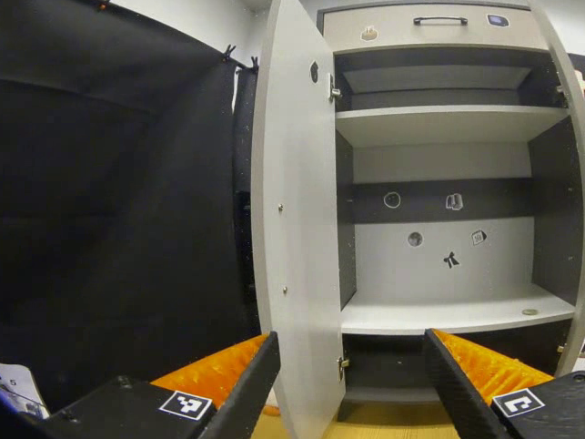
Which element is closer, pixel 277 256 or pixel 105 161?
pixel 277 256

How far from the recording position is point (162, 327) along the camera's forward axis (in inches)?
35.90

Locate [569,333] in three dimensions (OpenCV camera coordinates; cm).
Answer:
(49.5, 26.1, 31.3)

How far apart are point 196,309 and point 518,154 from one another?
4.035 feet

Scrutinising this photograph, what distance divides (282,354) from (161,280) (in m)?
0.794

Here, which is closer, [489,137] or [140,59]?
[489,137]

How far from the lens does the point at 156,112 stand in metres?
0.884

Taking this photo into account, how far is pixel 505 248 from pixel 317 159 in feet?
1.872

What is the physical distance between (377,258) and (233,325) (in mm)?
802

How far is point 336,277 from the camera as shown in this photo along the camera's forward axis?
0.483 m

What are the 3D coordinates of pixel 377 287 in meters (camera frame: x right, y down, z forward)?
(0.218, 0.207, 0.726)

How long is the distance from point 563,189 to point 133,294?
121.4cm

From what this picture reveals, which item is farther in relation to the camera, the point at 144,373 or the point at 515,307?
the point at 144,373

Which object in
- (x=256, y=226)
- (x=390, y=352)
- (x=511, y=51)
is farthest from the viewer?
(x=390, y=352)

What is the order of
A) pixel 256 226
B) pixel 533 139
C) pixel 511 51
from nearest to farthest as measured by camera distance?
1. pixel 256 226
2. pixel 511 51
3. pixel 533 139

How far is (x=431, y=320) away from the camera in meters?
0.473

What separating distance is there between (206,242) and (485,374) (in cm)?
111.7

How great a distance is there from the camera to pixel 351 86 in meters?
0.679

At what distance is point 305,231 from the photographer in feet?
1.207

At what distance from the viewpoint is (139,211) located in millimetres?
876

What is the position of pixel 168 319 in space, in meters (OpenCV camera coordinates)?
(-0.466, 0.406, 0.941)

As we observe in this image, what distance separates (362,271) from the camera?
74.0 cm

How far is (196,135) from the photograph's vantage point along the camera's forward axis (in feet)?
3.466
